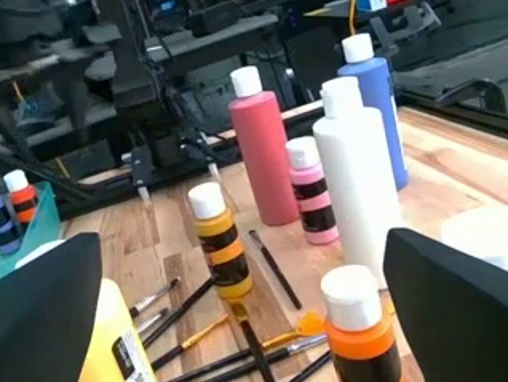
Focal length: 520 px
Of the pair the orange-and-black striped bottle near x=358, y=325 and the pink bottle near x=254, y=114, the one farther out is the pink bottle.
